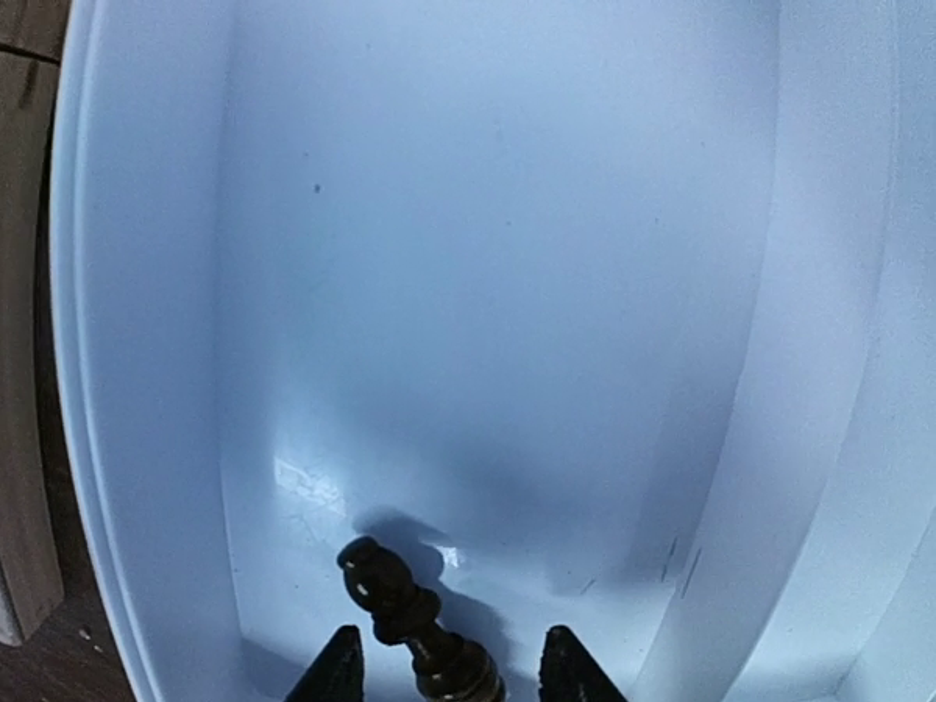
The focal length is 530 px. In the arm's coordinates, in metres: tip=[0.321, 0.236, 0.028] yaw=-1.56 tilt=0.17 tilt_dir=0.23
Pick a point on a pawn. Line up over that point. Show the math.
Pawn: pixel (459, 682)
Where the gripper would land: (453, 646)
Offset right in the picture: about 0.001 m
Offset up in the picture: about -0.007 m
Picture right, in the arm's axes = (cos(yaw), sin(yaw)) = (cos(-1.56), sin(-1.56)) = (0.011, -1.000)
Picture up, in the arm's axes = (-sin(yaw), cos(yaw)) = (1.000, 0.011)
Move = offset right * picture right + offset up * picture up = 0.001 * (0.011, -1.000) + (-0.007) * (1.000, 0.011) = (-0.007, -0.001) m
Target = tip + move = (0.321, 0.236) + (-0.007, -0.001) = (0.314, 0.235) m
Length of the move = sqrt((-0.007)^2 + (-0.001)^2) = 0.007 m
Lined up before the move (within 0.02 m)? 0.007 < 0.02, so yes
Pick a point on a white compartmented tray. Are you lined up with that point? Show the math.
White compartmented tray: pixel (538, 292)
Where the gripper would land: (453, 646)
Offset right in the picture: about 0.015 m
Offset up in the picture: about 0.067 m
Picture right, in the arm's axes = (cos(yaw), sin(yaw)) = (cos(-1.56), sin(-1.56)) = (0.011, -1.000)
Picture up, in the arm's axes = (-sin(yaw), cos(yaw)) = (1.000, 0.011)
Move = offset right * picture right + offset up * picture up = 0.015 * (0.011, -1.000) + 0.067 * (1.000, 0.011) = (0.067, -0.014) m
Target = tip + move = (0.321, 0.236) + (0.067, -0.014) = (0.388, 0.222) m
Length of the move = sqrt(0.067^2 + (-0.014)^2) = 0.068 m
Lined up (within 0.02 m)? 0.068 >= 0.02, so no
